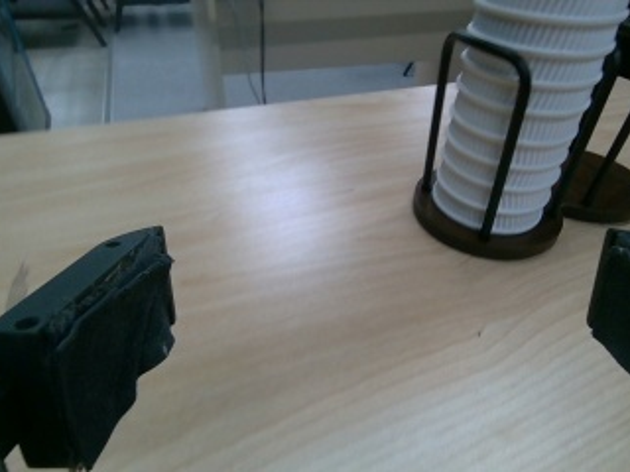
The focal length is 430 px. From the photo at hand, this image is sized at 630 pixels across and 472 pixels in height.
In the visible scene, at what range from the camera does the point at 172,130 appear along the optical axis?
42.0 cm

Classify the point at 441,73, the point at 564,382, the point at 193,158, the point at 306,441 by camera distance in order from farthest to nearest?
the point at 193,158
the point at 441,73
the point at 564,382
the point at 306,441

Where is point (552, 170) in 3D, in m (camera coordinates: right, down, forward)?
(0.146, -0.041, 0.255)

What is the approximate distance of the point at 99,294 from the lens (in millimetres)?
68

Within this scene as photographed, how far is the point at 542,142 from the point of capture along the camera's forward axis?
23.8cm

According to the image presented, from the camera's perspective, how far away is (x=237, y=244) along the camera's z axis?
0.289m

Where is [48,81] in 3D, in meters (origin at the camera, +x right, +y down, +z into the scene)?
(-1.398, -0.812, 2.301)

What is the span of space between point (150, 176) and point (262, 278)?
15.5cm

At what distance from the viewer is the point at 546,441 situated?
0.603ft

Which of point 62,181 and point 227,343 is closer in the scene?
point 227,343

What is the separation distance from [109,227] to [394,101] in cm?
33.9

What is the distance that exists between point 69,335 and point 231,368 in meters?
0.162

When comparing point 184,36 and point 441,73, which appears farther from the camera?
point 184,36

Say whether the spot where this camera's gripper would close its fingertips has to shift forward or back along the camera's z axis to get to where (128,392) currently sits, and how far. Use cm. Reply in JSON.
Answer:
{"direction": "back", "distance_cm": 3.7}

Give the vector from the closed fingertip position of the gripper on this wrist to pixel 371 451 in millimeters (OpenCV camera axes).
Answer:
(9, 85, 69)

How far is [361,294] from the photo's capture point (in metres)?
0.254

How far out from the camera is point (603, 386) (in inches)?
8.05

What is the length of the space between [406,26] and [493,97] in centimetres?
157.0

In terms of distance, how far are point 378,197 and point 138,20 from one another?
3707 millimetres

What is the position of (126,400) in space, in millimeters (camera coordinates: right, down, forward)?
(-32, 28, 75)

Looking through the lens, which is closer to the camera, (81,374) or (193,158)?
(81,374)

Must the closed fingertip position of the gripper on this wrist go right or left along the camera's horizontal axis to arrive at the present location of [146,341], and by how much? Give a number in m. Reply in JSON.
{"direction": "left", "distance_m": 0.046}

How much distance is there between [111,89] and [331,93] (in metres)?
1.132

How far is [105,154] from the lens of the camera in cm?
38.2

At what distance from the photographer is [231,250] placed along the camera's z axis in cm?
28.4

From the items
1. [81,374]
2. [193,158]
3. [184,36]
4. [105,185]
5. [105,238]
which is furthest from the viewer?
[184,36]

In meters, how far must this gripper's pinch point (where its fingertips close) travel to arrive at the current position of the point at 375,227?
0.195
